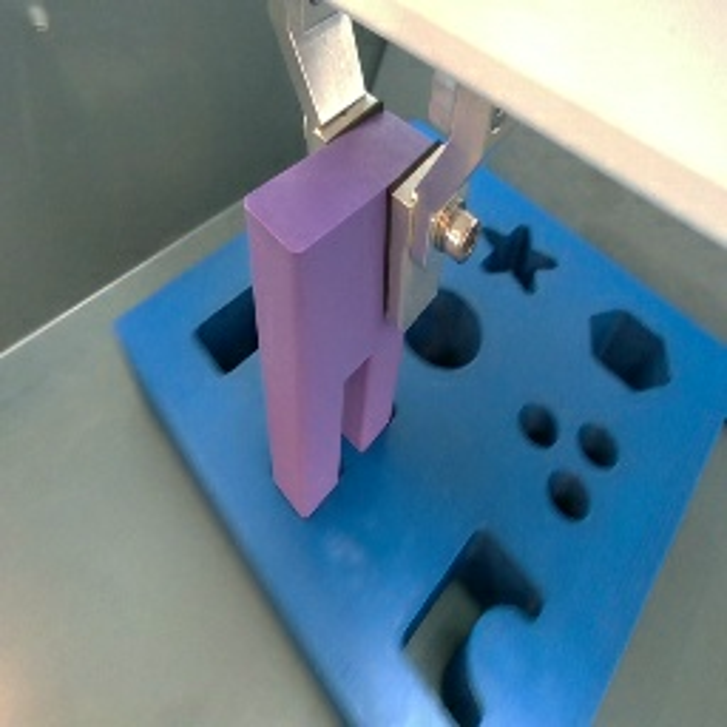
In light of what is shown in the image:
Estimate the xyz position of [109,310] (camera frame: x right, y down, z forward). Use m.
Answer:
(-0.160, -0.026, 0.287)

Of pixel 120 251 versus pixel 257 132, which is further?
pixel 257 132

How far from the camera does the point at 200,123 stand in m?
0.31

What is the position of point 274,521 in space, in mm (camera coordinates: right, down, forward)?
(-32, 47, 174)

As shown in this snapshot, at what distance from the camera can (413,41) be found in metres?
0.08

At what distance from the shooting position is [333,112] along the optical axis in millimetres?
130

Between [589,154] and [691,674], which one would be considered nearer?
[589,154]

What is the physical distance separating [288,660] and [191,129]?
25.8 cm

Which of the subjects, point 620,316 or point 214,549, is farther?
point 620,316

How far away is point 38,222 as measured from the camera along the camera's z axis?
0.847 feet

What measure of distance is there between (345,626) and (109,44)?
269 mm

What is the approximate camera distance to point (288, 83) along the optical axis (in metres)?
0.34

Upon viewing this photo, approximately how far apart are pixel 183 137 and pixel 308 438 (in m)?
0.23

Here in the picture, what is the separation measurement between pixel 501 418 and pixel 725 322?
177mm

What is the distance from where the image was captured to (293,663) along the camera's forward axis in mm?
196

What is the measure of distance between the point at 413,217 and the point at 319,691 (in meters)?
0.16

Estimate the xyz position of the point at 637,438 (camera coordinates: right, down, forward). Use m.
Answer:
(0.129, 0.026, 0.201)

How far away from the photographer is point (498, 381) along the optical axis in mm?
212

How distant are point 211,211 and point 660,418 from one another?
0.987ft

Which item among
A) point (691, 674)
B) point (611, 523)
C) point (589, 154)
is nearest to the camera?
point (589, 154)

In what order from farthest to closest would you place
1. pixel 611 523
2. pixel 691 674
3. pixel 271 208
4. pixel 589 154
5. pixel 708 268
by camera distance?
pixel 708 268 > pixel 691 674 > pixel 611 523 > pixel 271 208 > pixel 589 154

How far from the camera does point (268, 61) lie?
1.060ft

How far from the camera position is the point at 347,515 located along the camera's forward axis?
0.579 ft
